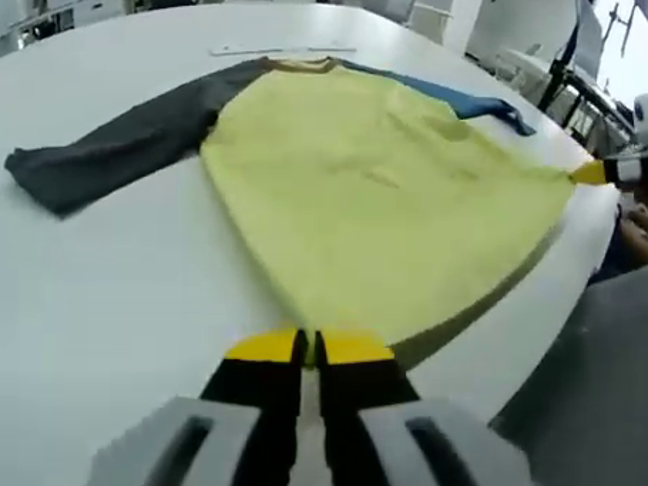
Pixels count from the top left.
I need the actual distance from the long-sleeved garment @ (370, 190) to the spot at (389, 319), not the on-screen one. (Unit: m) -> about 0.120 m
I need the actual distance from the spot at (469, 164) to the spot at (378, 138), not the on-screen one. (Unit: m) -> about 0.112 m
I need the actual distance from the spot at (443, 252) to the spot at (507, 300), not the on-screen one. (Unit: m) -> about 0.073 m
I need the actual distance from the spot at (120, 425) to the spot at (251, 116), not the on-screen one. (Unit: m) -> about 0.298 m
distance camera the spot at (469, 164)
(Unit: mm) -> about 307 mm
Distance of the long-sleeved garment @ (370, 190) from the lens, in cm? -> about 24.9 cm
